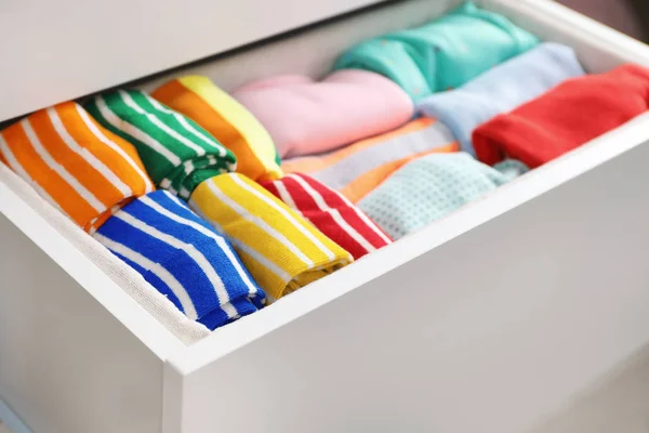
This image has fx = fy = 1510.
- The rolled sock near 326,109, length end to end, in cm?
- around 10.7 cm
- Length of the straight line joining the red striped sock near 329,213 and the rolled sock near 326,109, in cm?
- around 13.1 cm
- Which one is more in the foreground, the red striped sock near 329,213 or the light blue sock near 501,90?
- the red striped sock
